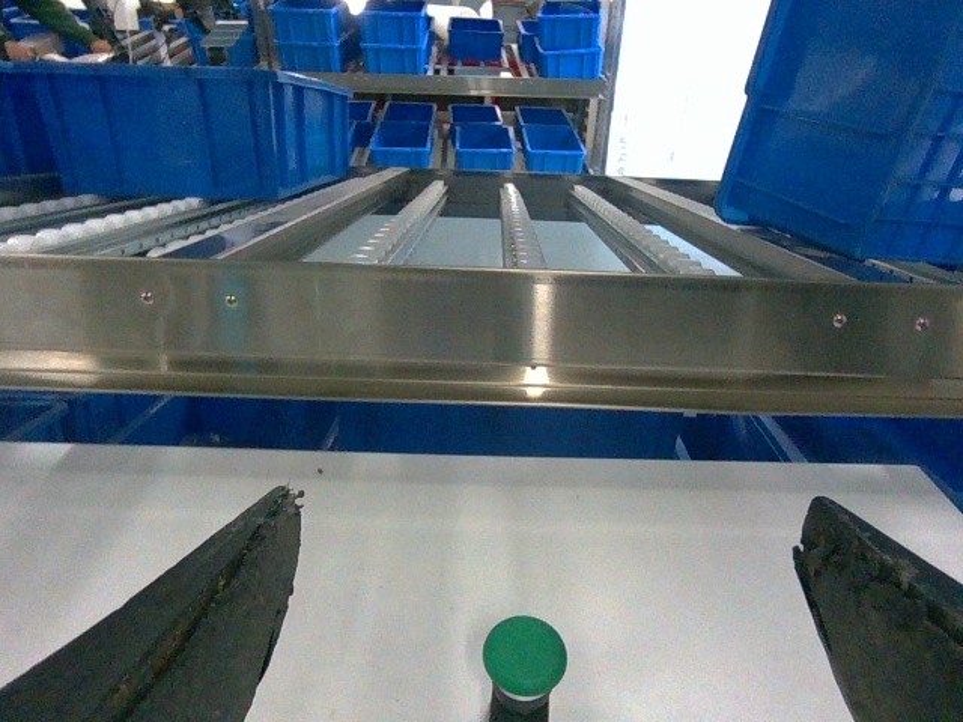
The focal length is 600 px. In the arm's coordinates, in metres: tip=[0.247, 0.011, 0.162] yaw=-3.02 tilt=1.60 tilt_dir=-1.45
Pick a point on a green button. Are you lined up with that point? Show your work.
Green button: pixel (525, 656)
Where the gripper would land if lowered vertically: below the image
Gap right in the image ≈ 0.011 m
Gap up in the image ≈ 0.097 m
Image right, in the arm's axes = (cos(yaw), sin(yaw)) = (cos(-3.02), sin(-3.02)) = (-0.993, -0.121)
Image up, in the arm's axes = (-sin(yaw), cos(yaw)) = (0.121, -0.993)
Move = gap right * image right + gap up * image up = 0.011 * (-0.993, -0.121) + 0.097 * (0.121, -0.993) = (0.001, -0.098) m
Target = tip + move = (0.247, 0.011) + (0.001, -0.098) = (0.248, -0.087) m
Length of the move = sqrt(0.001^2 + (-0.098)^2) = 0.098 m
Lined up (within 0.02 m)? 0.098 >= 0.02, so no
